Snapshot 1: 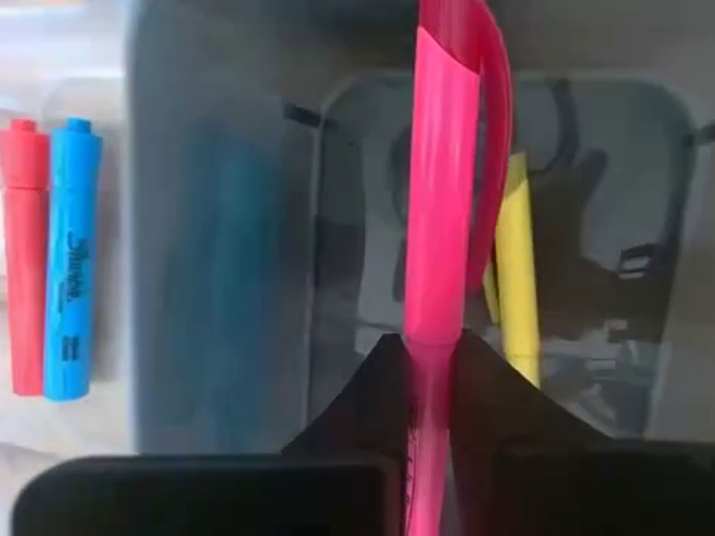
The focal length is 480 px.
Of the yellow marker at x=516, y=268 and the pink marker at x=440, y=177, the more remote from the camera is the yellow marker.
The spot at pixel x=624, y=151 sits 15 centimetres from the camera.
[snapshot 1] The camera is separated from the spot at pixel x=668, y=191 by 15 centimetres.
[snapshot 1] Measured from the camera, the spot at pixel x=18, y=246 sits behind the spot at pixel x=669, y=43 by 7 centimetres.
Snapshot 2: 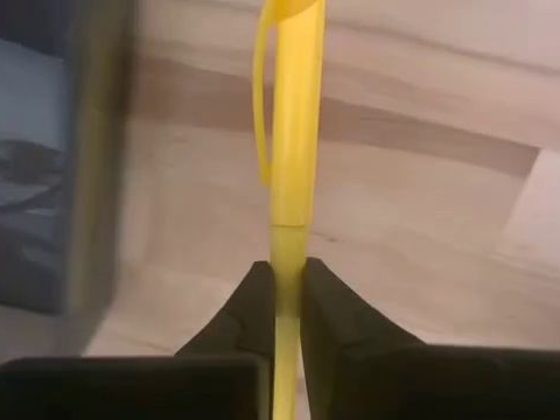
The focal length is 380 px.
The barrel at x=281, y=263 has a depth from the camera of 10 centimetres.
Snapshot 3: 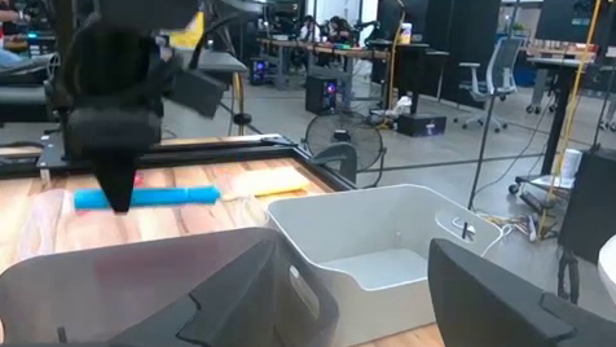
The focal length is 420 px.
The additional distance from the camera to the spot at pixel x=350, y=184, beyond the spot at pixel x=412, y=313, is 34 centimetres.
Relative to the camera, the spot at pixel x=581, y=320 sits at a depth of 6 centimetres.
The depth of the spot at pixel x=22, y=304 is 29 centimetres.
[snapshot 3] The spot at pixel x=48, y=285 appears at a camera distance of 30 centimetres.
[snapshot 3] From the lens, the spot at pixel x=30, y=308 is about 29 centimetres away.
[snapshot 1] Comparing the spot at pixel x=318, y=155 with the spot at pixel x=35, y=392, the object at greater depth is the spot at pixel x=35, y=392.
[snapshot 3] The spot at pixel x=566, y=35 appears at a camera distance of 258 centimetres.
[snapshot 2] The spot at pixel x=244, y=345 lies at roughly 6 centimetres from the camera.
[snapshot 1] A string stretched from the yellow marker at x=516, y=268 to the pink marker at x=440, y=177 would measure 8 centimetres.
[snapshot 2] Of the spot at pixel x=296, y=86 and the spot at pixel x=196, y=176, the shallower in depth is the spot at pixel x=296, y=86.
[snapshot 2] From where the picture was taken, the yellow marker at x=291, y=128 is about 9 centimetres away.
